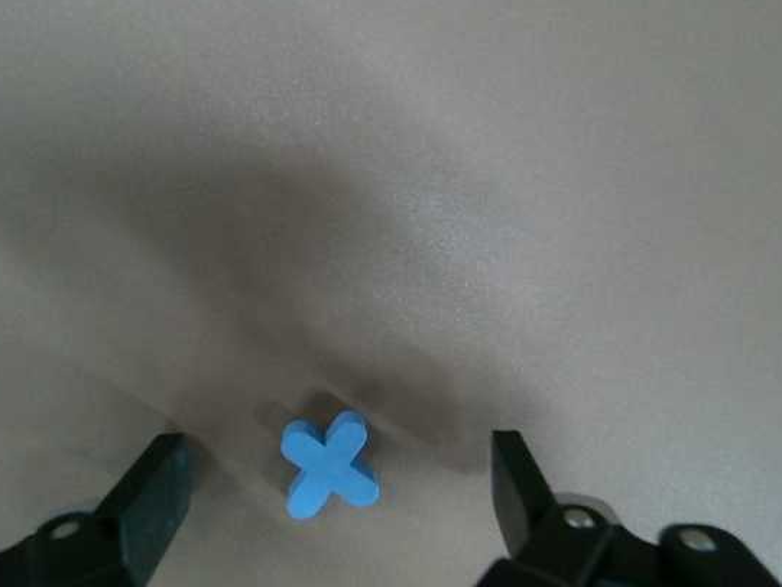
> How distant is the small blue foam cross at (330, 463) from the gripper fingertips? Answer in a sentence.
The small blue foam cross at (330, 463) lies roughly 1.8 centimeters from the fingertips.
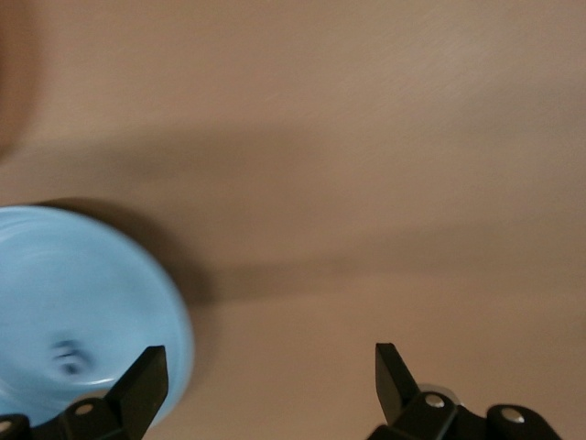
> How distant is the blue plate at (88, 300) from the gripper fingertips? Answer in a sentence.
The blue plate at (88, 300) lies roughly 17.5 centimeters from the fingertips.
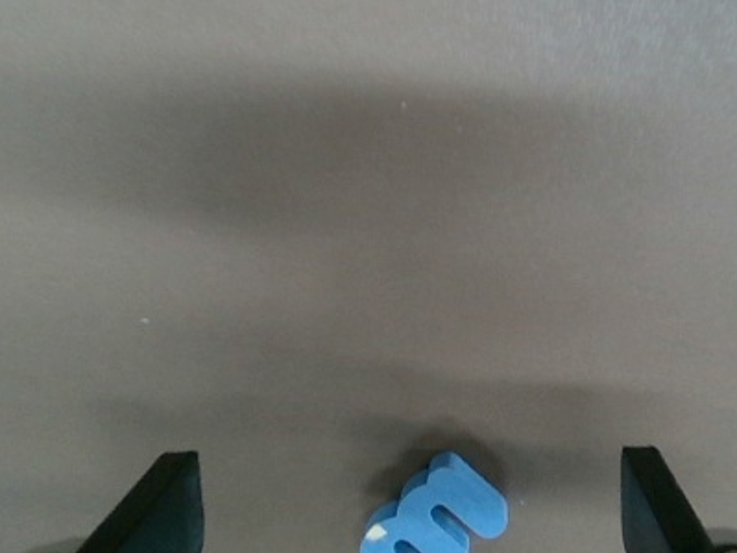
> How distant is the small blue foam cross at (414, 533) from the gripper fingertips? Answer in a sentence.
The small blue foam cross at (414, 533) lies roughly 2.7 centimeters from the fingertips.
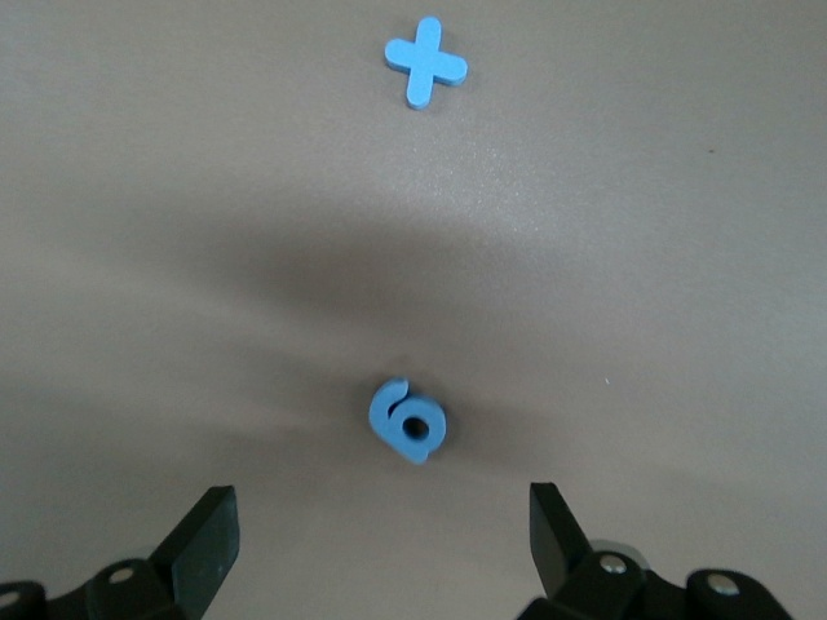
> How distant is the small blue foam cross at (420, 58) from the gripper fingertips? Answer in a sentence.
The small blue foam cross at (420, 58) lies roughly 15.1 centimeters from the fingertips.
